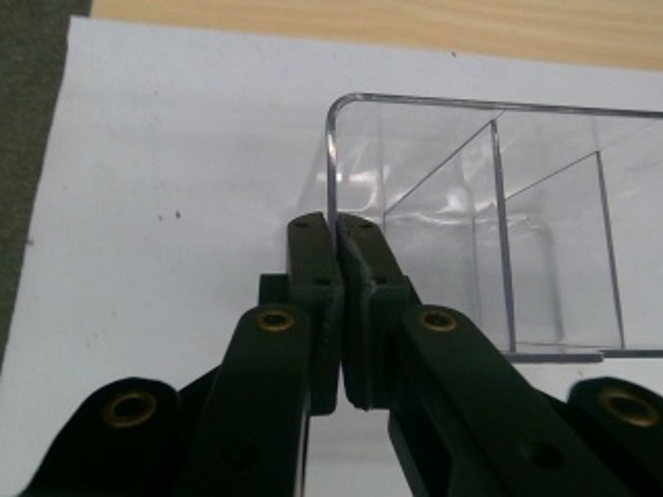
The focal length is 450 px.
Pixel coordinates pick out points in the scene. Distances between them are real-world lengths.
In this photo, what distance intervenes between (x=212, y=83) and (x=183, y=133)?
3.1cm

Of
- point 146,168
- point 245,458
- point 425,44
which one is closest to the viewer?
point 245,458

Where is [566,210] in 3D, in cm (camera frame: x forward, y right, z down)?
(23.0, 11.5, -1.9)

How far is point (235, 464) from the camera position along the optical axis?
49 mm

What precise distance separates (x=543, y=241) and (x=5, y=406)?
9.73 inches

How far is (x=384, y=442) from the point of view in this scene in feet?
0.616

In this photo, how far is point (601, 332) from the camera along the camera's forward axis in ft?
0.714

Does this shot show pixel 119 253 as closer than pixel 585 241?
Yes

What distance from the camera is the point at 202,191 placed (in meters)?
0.204

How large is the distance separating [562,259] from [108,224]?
0.212 m

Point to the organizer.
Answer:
[500, 226]

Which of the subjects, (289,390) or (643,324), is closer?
(289,390)

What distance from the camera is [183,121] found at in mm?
211

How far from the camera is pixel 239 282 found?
19.6cm

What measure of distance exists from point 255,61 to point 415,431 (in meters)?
0.204

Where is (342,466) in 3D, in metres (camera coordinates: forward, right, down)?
(0.183, 0.004, 0.089)

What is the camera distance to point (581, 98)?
0.822 ft

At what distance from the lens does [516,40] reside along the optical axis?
0.280 m
